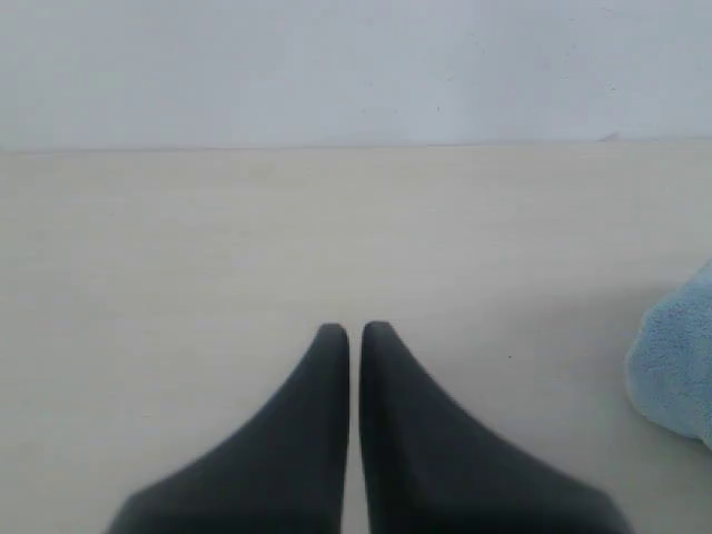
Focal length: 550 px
(1) For this image, is the camera closer to the spot at pixel [399, 148] or not, when compared with the spot at pixel [326, 224]? Yes or no?
Solution: no
(2) If I'm looking through this camera, how far away is the spot at pixel [170, 376]? A rough figure will do. Tell me briefly.
Solution: The depth is 359 mm.
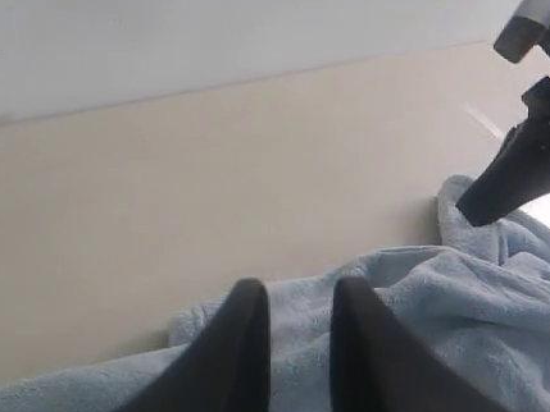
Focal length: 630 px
(3) For this image, is the camera closer to the spot at pixel [359, 385] or not, when compared with the spot at pixel [264, 114]? Yes or no?
Solution: yes
(4) If I'm looking through this camera, how far away is the spot at pixel [508, 325]? A rough figure will do. Tell me briefly.
Solution: The depth is 475 mm.
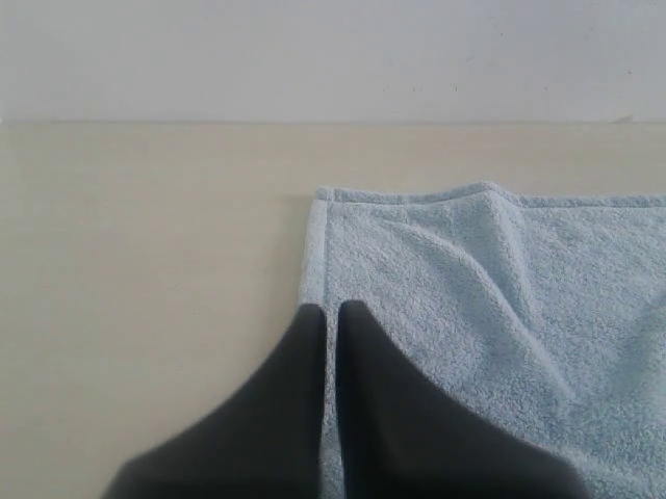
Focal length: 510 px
(5) For this image, is the camera closer to the spot at pixel [95, 341] or not, when compared with the spot at pixel [621, 49]? Yes or no?
Solution: yes
(6) If I'm looking through this camera, how far away is the spot at pixel [560, 135]? A rough figure will do. Tell me briefly.
Solution: The depth is 640 mm.
